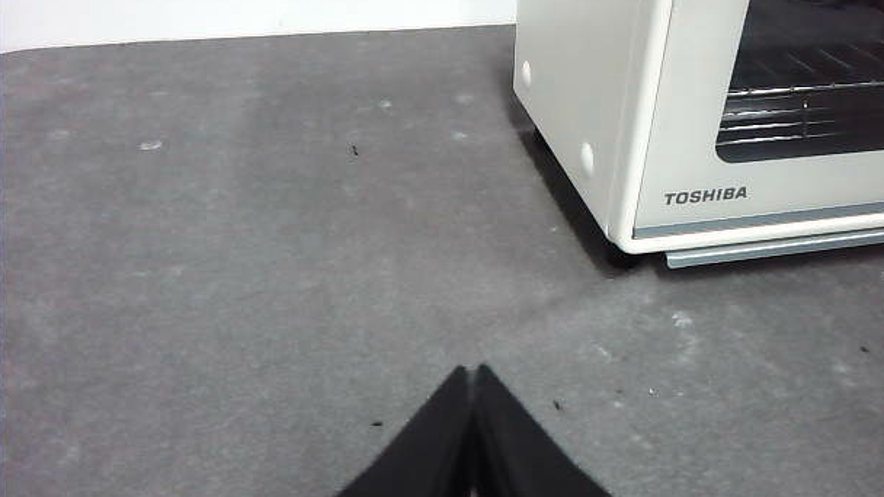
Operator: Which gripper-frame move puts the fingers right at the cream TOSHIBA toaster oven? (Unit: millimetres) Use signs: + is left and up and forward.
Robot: [-100, +39, +171]
